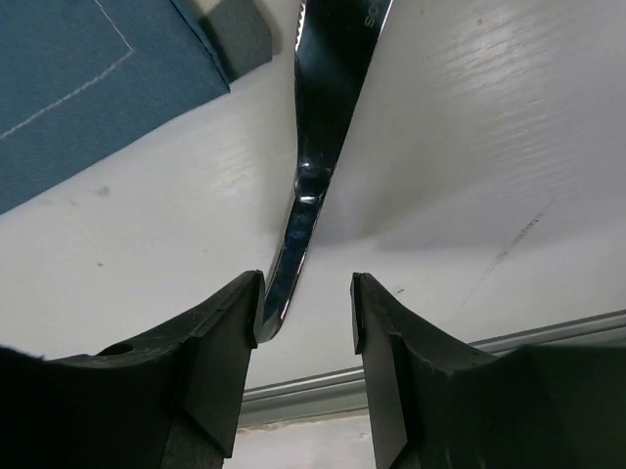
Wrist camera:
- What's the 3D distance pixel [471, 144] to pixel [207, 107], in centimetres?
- That's roughly 8.7 cm.
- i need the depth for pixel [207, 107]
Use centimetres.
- Roughly 12.2 cm from the viewpoint.
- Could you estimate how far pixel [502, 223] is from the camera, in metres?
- Close to 0.151 m.
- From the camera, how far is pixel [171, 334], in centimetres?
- About 8.5 cm.
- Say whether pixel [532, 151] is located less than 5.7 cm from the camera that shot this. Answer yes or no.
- no
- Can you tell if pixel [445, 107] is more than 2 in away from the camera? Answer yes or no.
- yes
